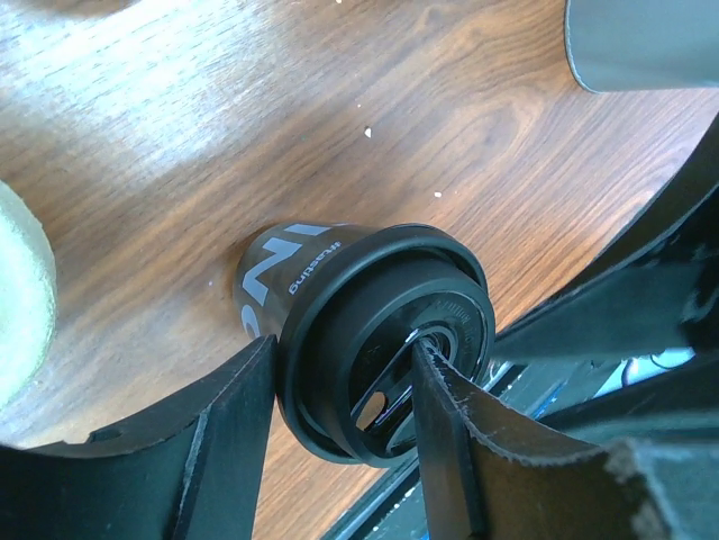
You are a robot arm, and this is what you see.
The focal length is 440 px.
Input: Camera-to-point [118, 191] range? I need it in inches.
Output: 7.0 in
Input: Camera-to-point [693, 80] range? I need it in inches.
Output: 10.8 in
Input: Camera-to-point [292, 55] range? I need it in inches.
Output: 7.9 in
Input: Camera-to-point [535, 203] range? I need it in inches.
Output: 13.1 in
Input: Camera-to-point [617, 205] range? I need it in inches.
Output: 16.0 in
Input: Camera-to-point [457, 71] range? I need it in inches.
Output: 10.1 in
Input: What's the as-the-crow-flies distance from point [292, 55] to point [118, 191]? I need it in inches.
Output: 3.8 in
